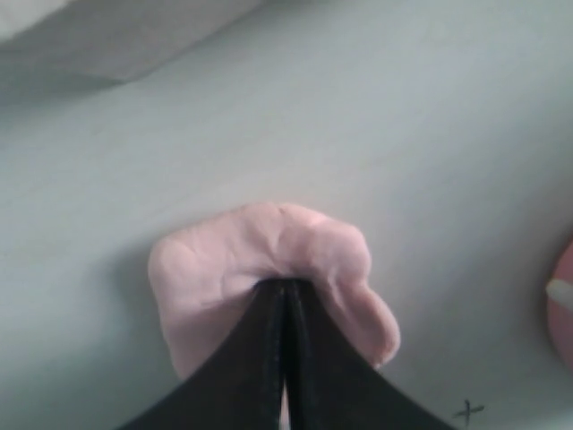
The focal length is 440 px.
How distant is the surface at <181, 397> from the surface at <129, 97>?
Answer: 7.8 centimeters
distance the surface at <406, 109> and the surface at <217, 406>
Answer: 8.7 centimeters
What distance separates the surface at <217, 406> from the camera?
Answer: 6.3 centimeters
